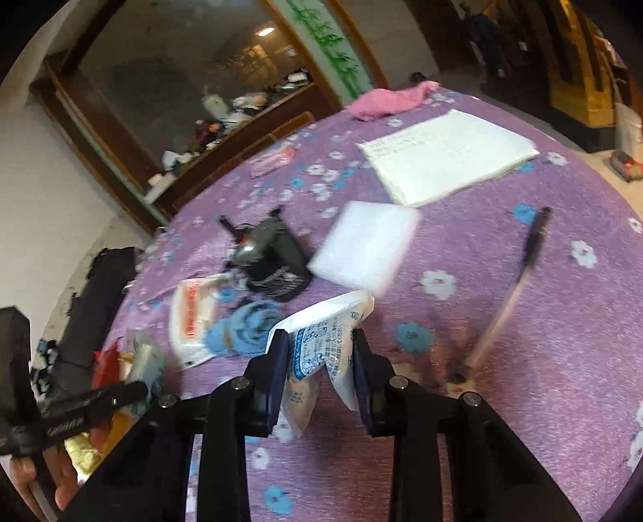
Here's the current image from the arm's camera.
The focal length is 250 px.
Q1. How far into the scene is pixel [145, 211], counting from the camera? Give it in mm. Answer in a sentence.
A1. It's about 1420 mm away.

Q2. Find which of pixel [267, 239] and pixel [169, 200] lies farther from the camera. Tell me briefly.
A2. Pixel [169, 200], I'd say.

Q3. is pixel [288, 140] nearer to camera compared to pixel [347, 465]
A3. Nope.

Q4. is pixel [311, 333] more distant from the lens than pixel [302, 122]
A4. Nope.

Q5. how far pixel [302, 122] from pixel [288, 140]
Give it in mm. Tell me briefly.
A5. Somewhere around 581 mm.

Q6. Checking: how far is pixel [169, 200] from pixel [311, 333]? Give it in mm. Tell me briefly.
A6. Straight line: 1555 mm.

